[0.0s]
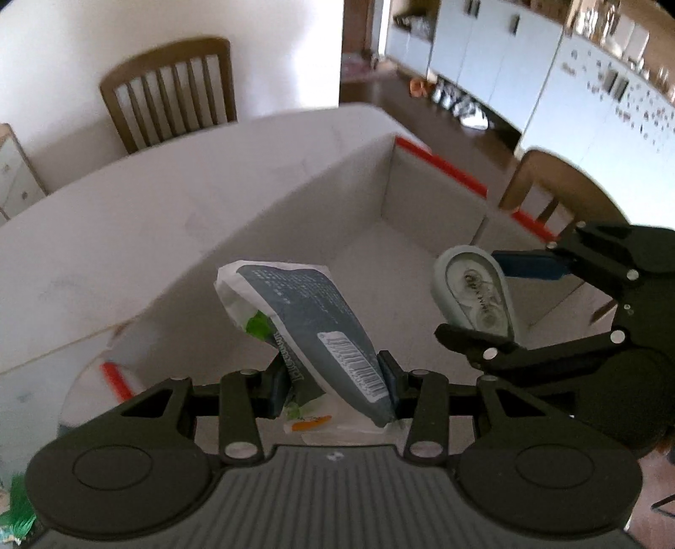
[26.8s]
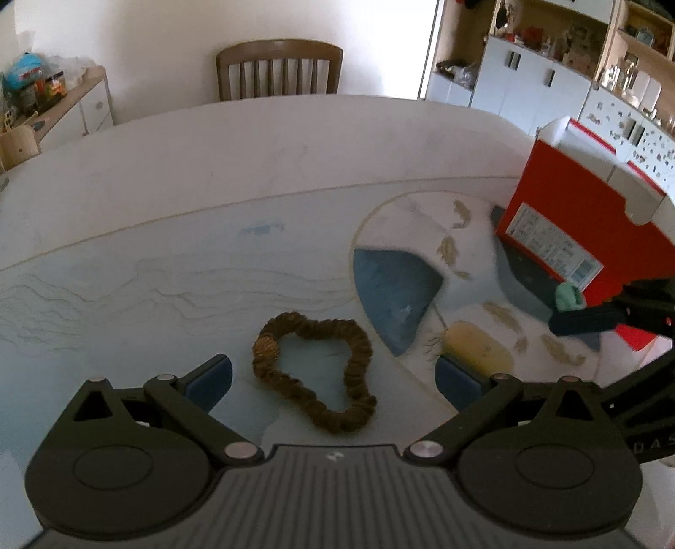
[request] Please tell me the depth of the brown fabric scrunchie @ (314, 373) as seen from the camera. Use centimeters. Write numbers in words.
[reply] Eighteen centimetres.
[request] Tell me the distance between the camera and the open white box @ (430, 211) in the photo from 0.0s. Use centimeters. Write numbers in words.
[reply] Twenty-six centimetres.
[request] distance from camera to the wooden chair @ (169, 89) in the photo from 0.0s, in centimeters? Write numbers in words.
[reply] Eighty-four centimetres.
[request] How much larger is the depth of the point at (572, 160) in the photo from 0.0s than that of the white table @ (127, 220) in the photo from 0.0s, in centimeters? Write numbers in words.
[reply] Ninety-eight centimetres.
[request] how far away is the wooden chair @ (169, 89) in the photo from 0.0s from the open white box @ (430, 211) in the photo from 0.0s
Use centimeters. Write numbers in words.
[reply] One hundred six centimetres.
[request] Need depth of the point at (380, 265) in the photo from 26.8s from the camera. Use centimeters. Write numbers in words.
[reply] Twenty-four centimetres.
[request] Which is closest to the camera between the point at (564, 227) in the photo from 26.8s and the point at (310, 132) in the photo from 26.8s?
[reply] The point at (564, 227) in the photo from 26.8s.
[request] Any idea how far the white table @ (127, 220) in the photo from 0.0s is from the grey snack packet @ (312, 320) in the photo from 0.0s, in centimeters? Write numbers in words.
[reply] Thirty-five centimetres.
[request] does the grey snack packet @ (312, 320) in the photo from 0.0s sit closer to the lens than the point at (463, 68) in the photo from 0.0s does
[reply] Yes.
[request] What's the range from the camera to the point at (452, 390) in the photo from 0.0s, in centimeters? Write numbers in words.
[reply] Nine centimetres.
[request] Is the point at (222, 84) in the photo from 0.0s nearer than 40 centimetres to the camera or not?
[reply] No.
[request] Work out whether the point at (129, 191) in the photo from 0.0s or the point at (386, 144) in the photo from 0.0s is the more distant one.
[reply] The point at (129, 191) in the photo from 0.0s.
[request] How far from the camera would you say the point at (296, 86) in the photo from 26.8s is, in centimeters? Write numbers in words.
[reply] One hundred three centimetres.
